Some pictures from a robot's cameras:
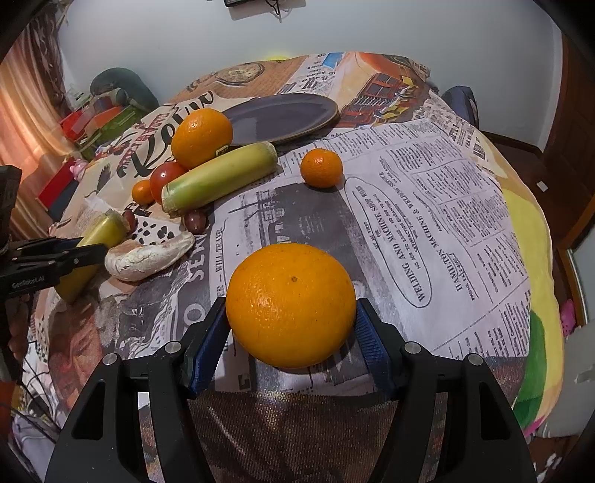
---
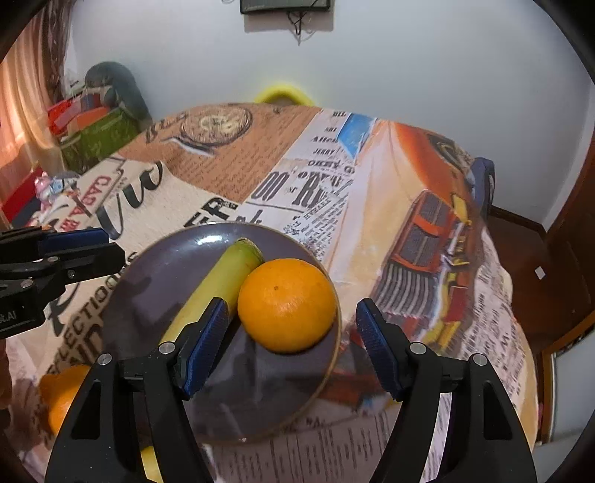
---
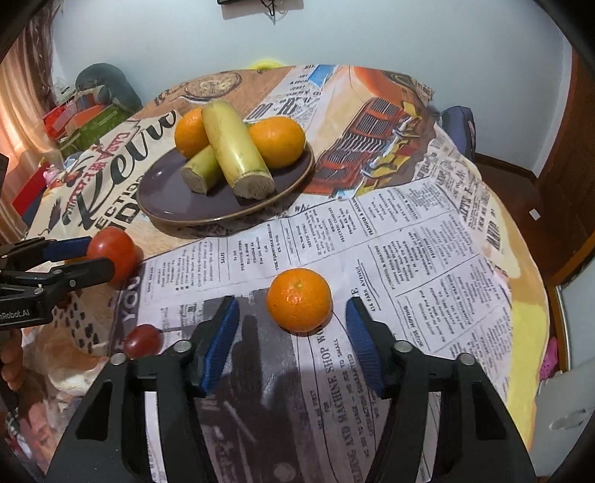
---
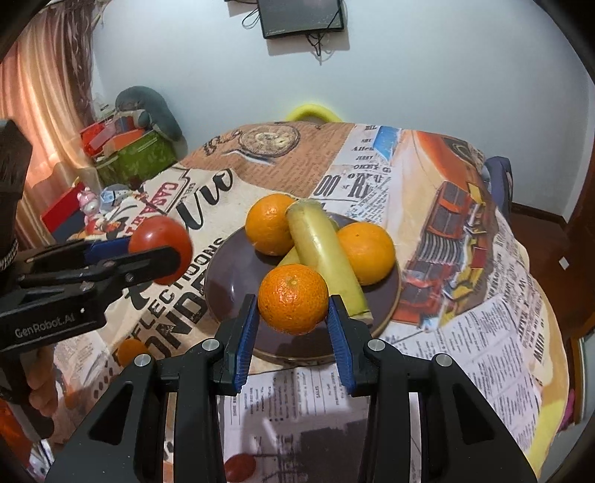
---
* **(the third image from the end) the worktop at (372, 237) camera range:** 21.1 centimetres.
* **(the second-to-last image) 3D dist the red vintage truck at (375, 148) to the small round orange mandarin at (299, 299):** 19.9 centimetres.
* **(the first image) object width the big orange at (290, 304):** 5.9 centimetres.
